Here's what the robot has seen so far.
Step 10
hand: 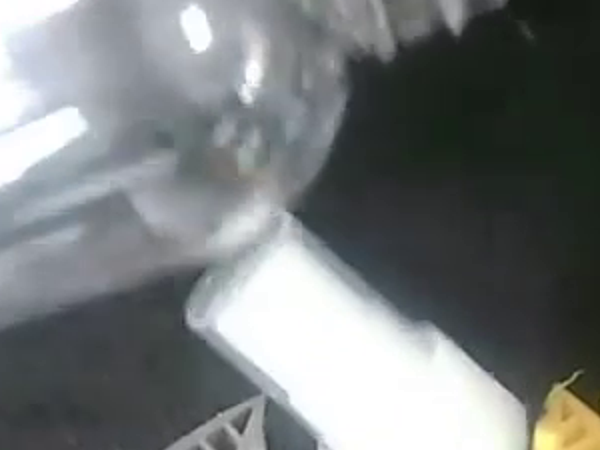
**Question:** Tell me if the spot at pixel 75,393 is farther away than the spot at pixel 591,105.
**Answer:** yes

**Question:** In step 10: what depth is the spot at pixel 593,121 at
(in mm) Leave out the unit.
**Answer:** 115

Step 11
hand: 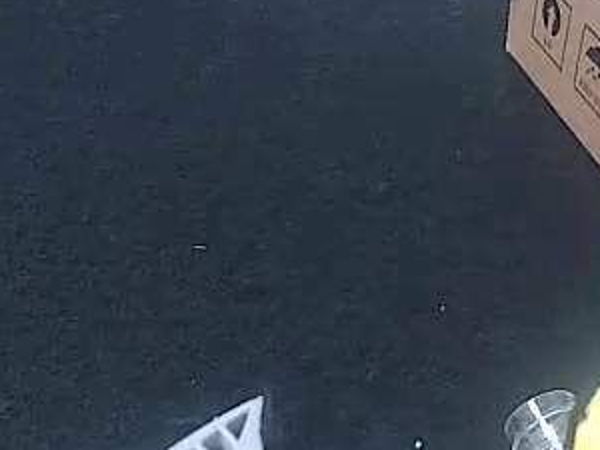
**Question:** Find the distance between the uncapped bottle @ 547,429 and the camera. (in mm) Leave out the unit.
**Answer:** 199

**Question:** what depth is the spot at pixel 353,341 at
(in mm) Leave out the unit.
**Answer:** 245

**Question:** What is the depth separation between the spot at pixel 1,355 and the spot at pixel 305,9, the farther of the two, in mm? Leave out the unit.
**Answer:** 121

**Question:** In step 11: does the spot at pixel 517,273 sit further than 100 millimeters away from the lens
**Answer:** yes

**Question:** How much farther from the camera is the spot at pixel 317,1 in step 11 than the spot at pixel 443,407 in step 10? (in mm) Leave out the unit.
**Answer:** 265

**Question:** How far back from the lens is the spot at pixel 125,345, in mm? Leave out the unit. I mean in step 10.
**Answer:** 131

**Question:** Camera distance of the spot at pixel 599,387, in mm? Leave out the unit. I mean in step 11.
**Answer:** 228

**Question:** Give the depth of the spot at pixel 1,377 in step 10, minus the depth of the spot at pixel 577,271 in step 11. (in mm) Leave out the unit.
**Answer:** -123

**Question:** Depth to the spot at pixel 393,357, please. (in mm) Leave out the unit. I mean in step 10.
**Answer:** 109

